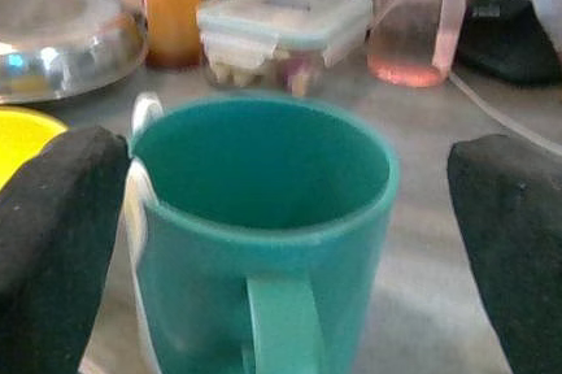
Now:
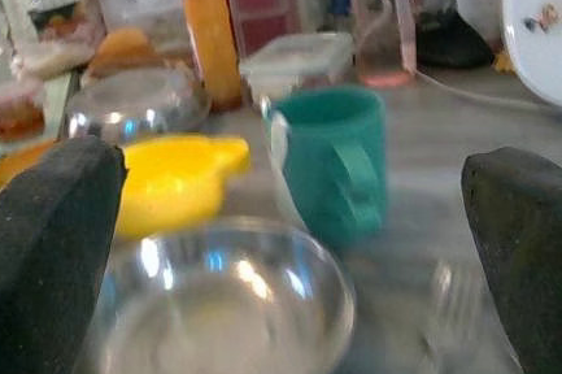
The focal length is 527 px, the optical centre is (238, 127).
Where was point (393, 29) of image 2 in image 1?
[435, 5]
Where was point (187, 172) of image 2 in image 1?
hidden
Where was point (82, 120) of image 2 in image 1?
out of view
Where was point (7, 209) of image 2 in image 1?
on the gripper
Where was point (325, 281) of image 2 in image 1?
out of view
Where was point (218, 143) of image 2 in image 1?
hidden
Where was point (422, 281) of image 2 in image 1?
out of view
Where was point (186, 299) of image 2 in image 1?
out of view
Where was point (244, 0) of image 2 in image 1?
out of view
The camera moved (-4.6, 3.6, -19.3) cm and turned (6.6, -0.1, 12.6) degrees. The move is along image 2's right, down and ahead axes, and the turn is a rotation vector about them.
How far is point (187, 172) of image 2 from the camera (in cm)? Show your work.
Same point in image 1: hidden, so can't triangulate
Depth by eye ≈ 43.7 cm
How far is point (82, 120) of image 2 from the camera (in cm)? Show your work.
Same point in image 1: out of view, so can't triangulate
Depth by eye ≈ 56.8 cm
